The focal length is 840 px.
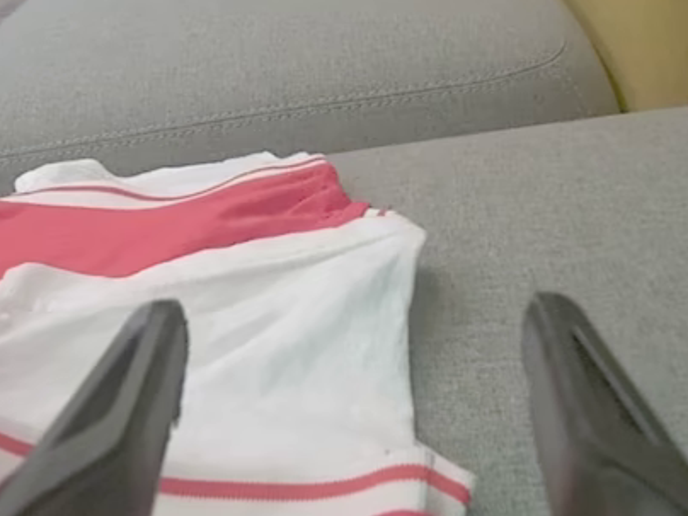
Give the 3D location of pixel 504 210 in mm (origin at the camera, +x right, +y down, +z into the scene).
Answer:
(59, -17, 307)

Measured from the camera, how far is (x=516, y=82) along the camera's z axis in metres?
0.56

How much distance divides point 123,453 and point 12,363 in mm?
165

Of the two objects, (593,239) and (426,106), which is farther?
(426,106)

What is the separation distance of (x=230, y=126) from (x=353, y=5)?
14.5 centimetres

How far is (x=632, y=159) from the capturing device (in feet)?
1.09

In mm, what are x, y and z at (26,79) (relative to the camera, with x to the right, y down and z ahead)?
(-240, -135, 633)

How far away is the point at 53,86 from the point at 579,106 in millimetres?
377

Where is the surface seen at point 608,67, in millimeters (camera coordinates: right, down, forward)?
(196, -141, 620)

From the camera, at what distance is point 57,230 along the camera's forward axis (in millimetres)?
337

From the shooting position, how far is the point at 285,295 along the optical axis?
0.805 feet

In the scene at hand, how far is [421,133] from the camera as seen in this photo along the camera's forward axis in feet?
1.82

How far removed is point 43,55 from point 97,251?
0.41 m

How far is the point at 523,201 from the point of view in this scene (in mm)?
310

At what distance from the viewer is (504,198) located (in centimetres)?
31.5

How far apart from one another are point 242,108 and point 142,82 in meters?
0.09

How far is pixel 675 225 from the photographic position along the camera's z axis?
0.28m

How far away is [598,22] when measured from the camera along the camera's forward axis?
0.64m

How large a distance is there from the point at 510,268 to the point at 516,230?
0.085 ft
